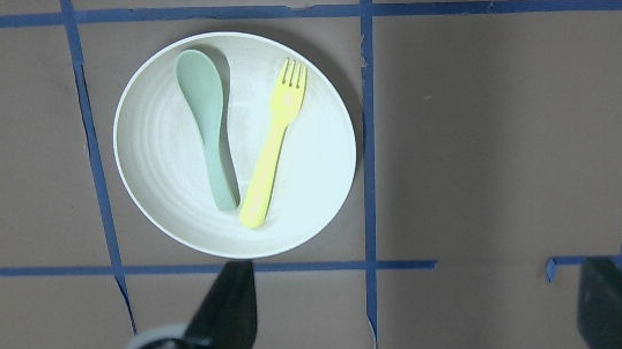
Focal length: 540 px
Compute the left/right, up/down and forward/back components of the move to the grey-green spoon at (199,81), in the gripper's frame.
Measured from the fingertips in the gripper's own frame, the grey-green spoon at (199,81) lies 16.6 cm left, 2.6 cm up and 29.7 cm forward.
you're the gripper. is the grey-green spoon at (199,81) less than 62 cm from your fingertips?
yes
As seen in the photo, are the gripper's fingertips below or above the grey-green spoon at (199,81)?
The gripper's fingertips appear below the grey-green spoon at (199,81) in the photo.
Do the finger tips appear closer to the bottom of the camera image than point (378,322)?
No.
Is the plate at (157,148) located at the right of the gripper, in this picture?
no
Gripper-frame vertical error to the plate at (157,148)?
The up/down offset of the plate at (157,148) from the tool axis, in the gripper's own frame, is 3.2 cm down.
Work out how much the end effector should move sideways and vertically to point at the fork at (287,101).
The move is 9.3 cm left and 1.0 cm up.
